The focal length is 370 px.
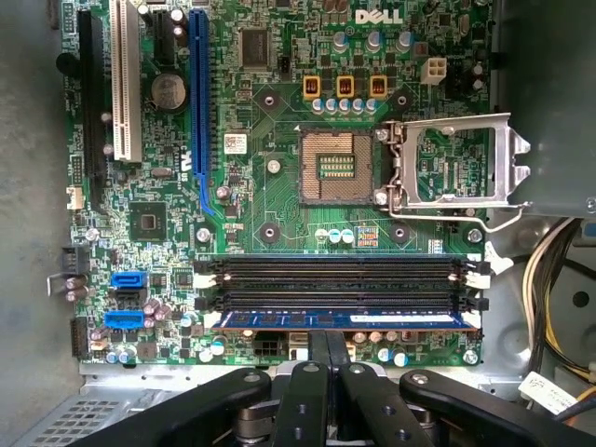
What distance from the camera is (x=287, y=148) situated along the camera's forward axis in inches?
8.28

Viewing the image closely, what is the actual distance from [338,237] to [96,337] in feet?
0.492

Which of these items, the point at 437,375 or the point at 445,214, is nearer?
the point at 437,375

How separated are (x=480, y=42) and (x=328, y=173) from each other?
11.2cm

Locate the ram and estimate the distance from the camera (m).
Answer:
(391, 319), 0.194 m

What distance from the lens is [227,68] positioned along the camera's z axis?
0.682 feet

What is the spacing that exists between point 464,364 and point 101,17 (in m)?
0.292

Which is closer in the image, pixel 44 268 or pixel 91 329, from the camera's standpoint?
pixel 44 268

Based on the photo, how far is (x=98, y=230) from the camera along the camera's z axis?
0.710 feet

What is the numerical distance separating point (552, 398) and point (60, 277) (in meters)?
0.276

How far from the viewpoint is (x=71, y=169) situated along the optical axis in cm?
21.5

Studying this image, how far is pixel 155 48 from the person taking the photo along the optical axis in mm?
202

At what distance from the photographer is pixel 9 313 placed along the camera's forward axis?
178 millimetres

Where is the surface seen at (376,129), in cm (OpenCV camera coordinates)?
(4.4, -5.5, 20.7)

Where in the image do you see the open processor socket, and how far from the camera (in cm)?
[337, 168], 21.0 cm

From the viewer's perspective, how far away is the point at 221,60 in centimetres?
20.8

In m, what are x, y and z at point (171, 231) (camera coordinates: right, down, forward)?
(-0.074, 0.002, 0.215)

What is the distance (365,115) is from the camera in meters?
0.207

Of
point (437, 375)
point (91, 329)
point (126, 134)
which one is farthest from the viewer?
point (91, 329)
